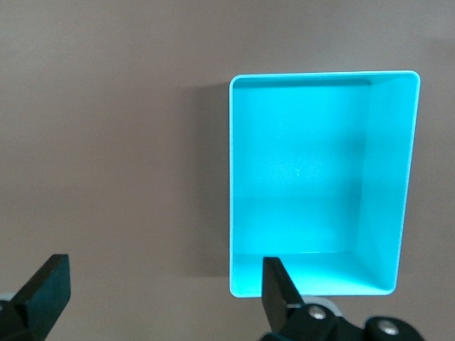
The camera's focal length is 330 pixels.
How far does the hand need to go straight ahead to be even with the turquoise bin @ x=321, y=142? 36.7 centimetres.
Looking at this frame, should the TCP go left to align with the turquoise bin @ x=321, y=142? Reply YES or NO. NO.
